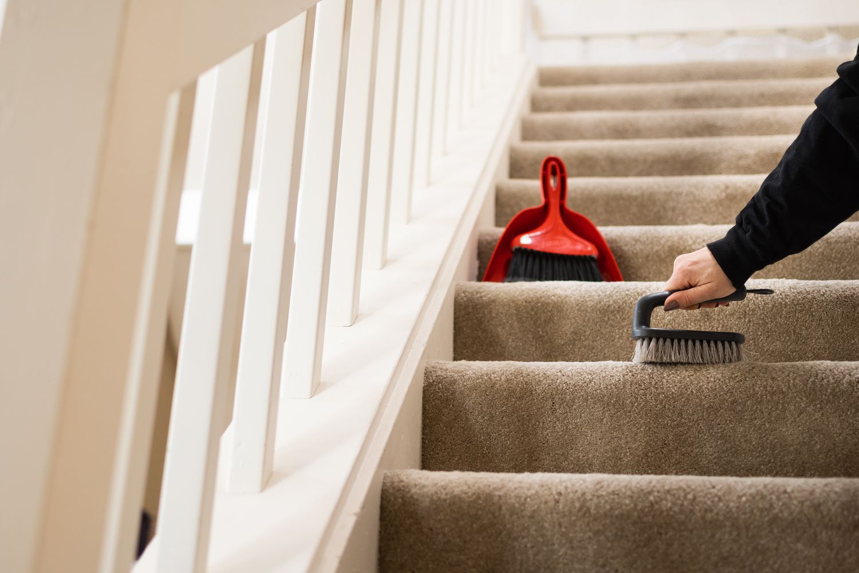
Of the spot at x=223, y=127 and the red dust pan, the more remote from the camera is the red dust pan.
Of the hand brush at pixel x=685, y=339 and the white baluster at pixel x=271, y=254, the more remote from the camera is the hand brush.
Of the spot at x=393, y=24 and the spot at x=54, y=126, the more remote from the camera is the spot at x=393, y=24.
The depth of the spot at x=305, y=389 is 1.35 metres.
The distance from the hand brush at pixel x=685, y=339 to the red dust pan at pixel x=551, y=240 is 0.48 metres.
The straight-line distance between the white baluster at pixel x=271, y=254 and the spot at x=223, y=127 is 0.18 metres.
